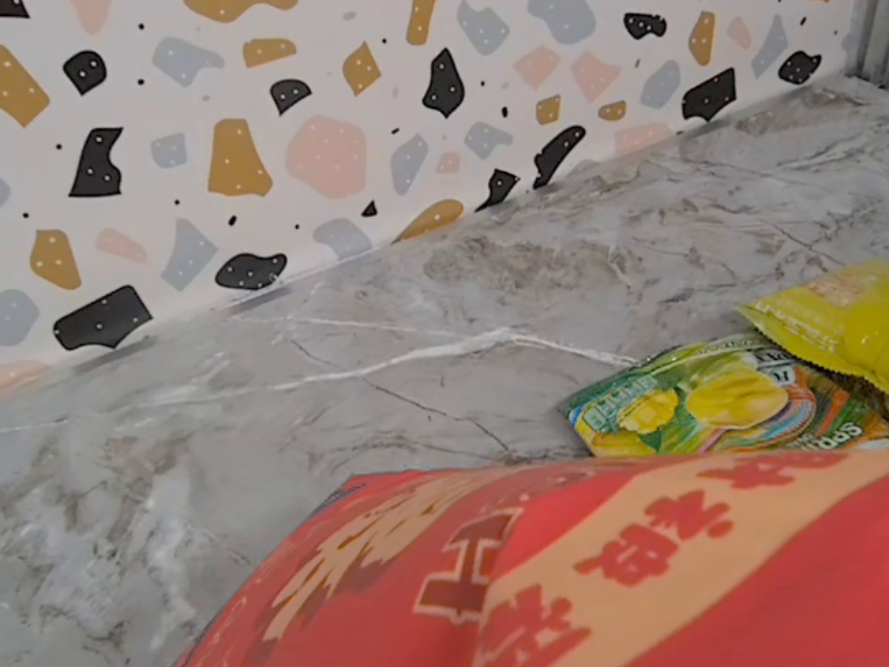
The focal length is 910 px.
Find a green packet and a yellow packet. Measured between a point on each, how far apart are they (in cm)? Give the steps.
Green packet: at (712, 394), depth: about 46.3 cm
Yellow packet: at (885, 321), depth: about 46.2 cm
Difference in the image plane: about 9.4 cm
Depth difference = 46.3 - 46.2 = 0.1 cm
Straight-line distance = sqrt(difference in the image plane^2 + depth difference^2) = sqrt(9.4^2 + 0.1^2) = 9.4 cm
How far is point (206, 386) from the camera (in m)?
0.53
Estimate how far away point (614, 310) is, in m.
0.56
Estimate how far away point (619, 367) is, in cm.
52.2
